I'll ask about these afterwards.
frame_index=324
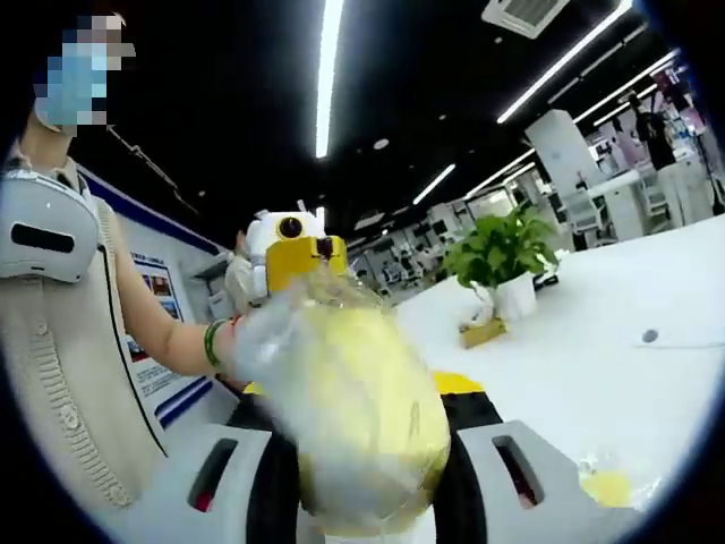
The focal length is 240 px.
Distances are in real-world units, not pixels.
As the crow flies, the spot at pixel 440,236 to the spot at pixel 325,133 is 3.83 metres.
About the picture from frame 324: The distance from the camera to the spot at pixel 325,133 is 2.23 metres.
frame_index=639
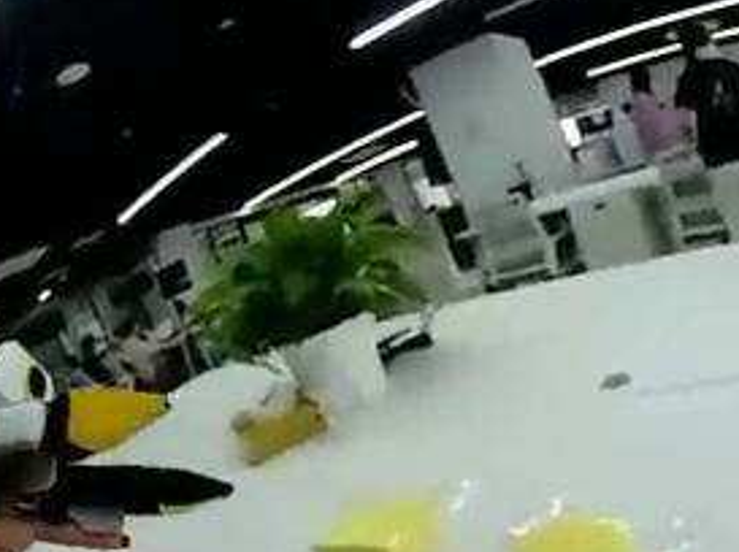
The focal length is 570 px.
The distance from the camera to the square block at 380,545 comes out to 0.38 metres.
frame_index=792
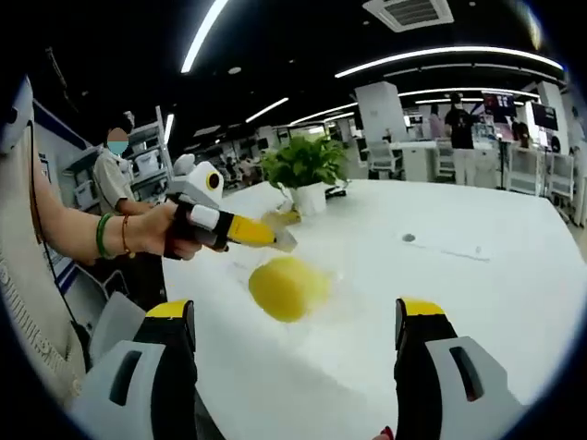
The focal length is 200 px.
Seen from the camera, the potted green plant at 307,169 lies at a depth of 0.73 metres.
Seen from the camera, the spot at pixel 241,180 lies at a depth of 5.50 metres.
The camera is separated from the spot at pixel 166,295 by 0.48 metres.
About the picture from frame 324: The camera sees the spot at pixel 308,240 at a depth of 0.09 metres.
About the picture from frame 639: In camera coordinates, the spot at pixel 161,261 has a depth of 5.51 metres.
